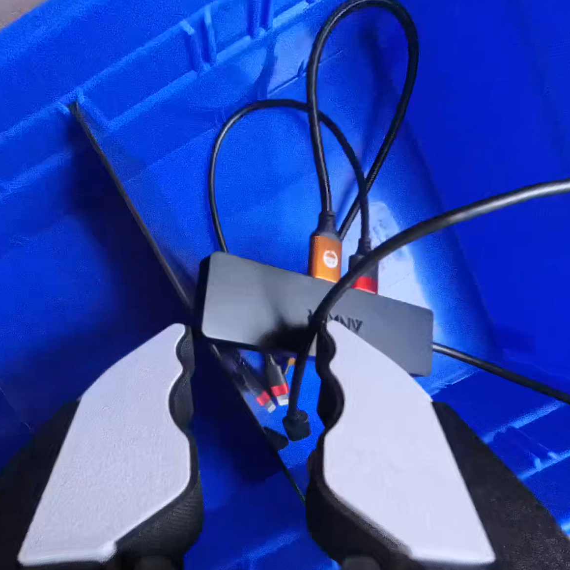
Looking through the camera, the orange connector at pixel <325, 258> is about one hundred sixty-three millimetres away.
The thin dark divider at pixel <132, 208> and the orange connector at pixel <325, 258> are seventy-four millimetres apart.
The depth of the flat dark grey USB hub at pixel <244, 300> is one hundred thirty-six millimetres.
The photo places the thin dark divider at pixel <132, 208> at a depth of one hundred forty-two millimetres.
The distance from the camera to the spot at <183, 157> minus the distance to the spot at <71, 487> comes out to one hundred forty-four millimetres.
The spot at <313, 528> lies at roughly seventy millimetres from the camera.
Looking through the camera, the spot at <161, 394> is about eighty-nine millimetres away.
